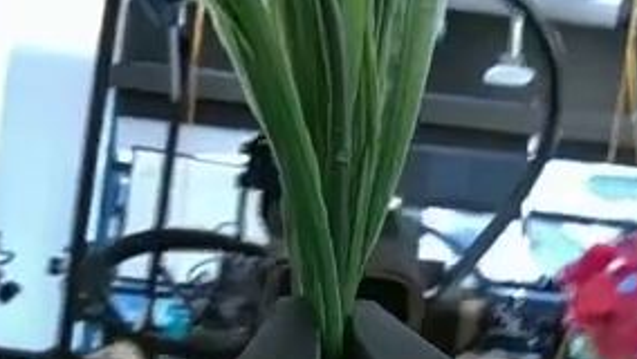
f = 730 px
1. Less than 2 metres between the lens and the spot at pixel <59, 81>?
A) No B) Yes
A) No
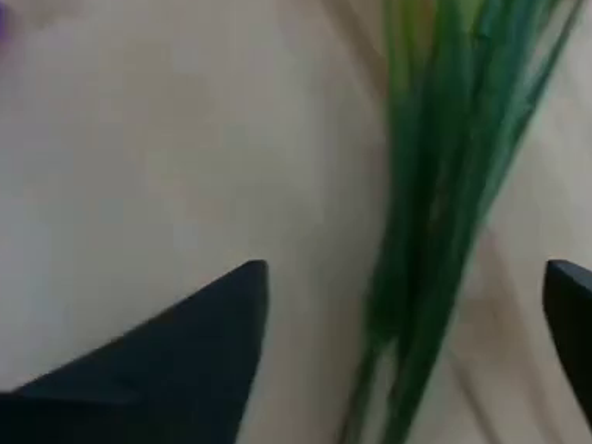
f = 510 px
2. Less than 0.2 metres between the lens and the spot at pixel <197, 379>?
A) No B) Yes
B) Yes
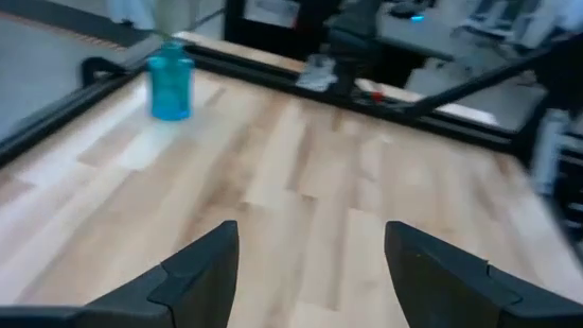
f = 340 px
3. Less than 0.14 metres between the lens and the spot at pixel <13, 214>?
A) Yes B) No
B) No
